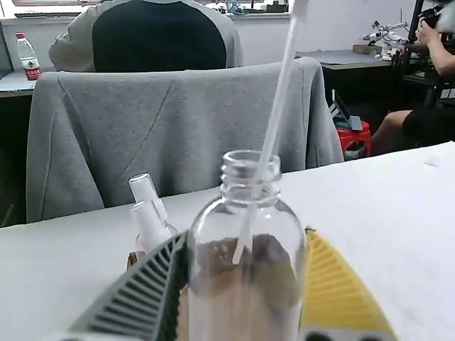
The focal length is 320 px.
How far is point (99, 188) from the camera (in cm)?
53.4
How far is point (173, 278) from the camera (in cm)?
9.6
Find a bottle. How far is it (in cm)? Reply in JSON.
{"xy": [247, 300], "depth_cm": 10.2}
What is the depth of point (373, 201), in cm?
46.3
